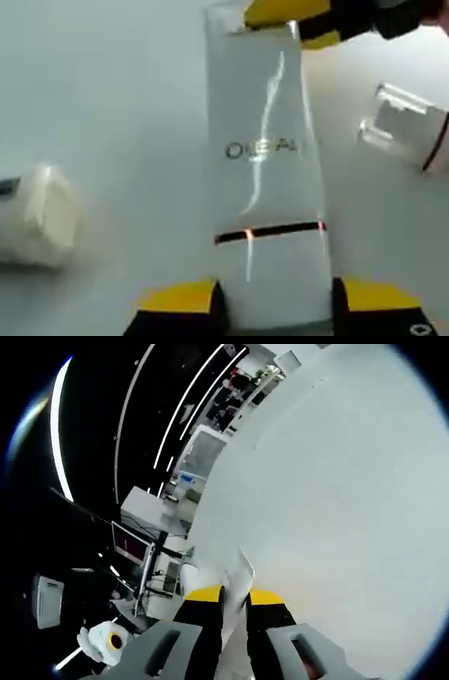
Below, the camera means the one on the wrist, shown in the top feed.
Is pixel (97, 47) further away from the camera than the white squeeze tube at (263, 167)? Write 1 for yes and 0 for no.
1
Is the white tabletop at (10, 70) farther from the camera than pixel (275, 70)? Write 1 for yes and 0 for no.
1
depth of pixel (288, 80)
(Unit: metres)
About 0.140 metres from the camera.
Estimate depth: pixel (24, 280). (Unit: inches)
I'd say 5.3 inches.
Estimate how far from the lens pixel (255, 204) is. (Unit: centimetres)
It's roughly 11.8 centimetres from the lens.
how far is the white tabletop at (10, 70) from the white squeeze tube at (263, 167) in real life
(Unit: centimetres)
roughly 25.5 centimetres
